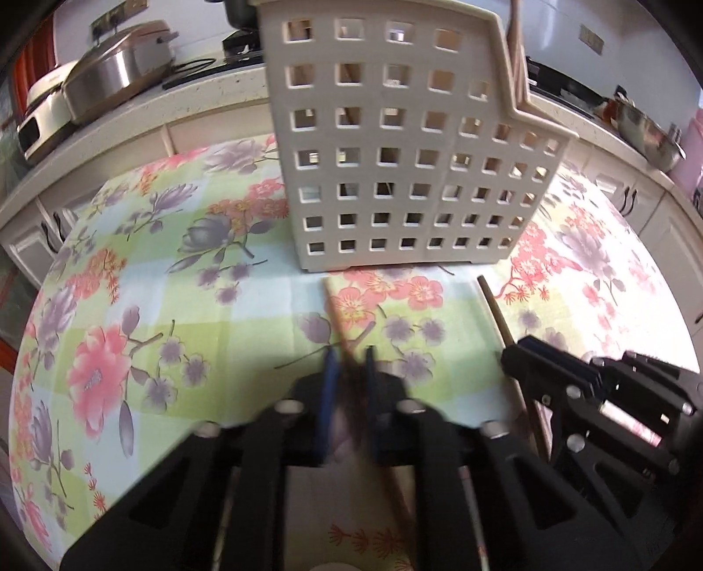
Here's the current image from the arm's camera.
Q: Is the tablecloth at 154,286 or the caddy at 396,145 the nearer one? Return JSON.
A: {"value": "caddy"}
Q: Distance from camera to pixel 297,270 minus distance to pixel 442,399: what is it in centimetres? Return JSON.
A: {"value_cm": 4.5}
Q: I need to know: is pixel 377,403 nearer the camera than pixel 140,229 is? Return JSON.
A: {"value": true}
